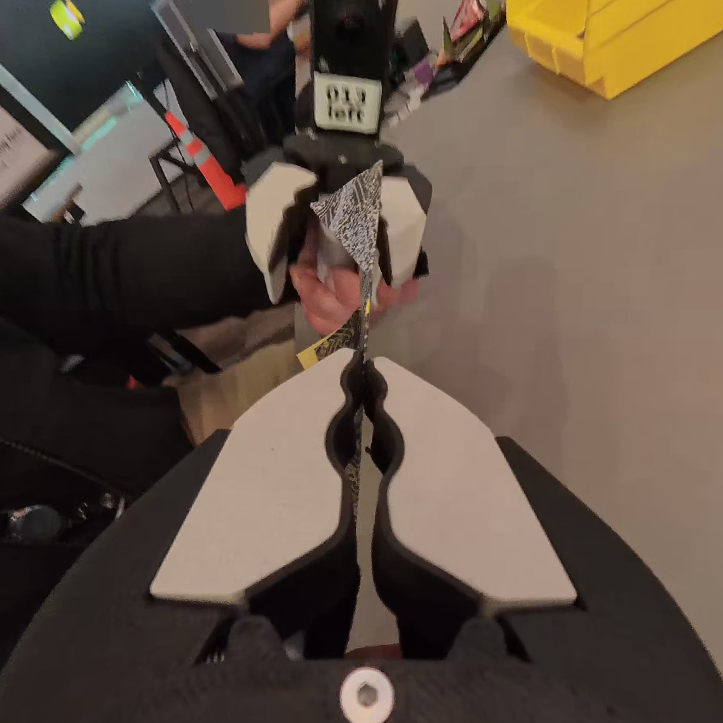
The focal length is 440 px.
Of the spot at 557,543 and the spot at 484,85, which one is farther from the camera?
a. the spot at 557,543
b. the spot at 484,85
b
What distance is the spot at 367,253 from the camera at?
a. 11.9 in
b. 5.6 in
b
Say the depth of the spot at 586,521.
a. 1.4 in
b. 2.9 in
b
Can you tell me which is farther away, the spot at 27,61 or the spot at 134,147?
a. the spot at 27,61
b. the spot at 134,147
b
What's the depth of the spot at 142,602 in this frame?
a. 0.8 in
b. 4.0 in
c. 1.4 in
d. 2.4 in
d
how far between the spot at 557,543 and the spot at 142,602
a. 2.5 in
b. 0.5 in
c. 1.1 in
a
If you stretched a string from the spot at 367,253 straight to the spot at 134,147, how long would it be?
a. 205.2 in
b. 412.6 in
a
